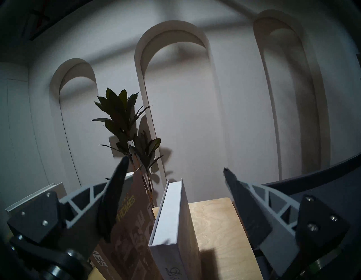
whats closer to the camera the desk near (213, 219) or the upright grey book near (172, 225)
The upright grey book.
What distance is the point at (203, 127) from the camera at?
~5.2 feet.
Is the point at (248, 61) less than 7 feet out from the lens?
Yes.
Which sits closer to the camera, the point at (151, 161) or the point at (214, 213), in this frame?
The point at (214, 213).
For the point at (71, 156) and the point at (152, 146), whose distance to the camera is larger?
The point at (71, 156).
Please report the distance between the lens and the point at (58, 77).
~5.1 feet.
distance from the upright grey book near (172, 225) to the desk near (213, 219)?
~1.2 feet.
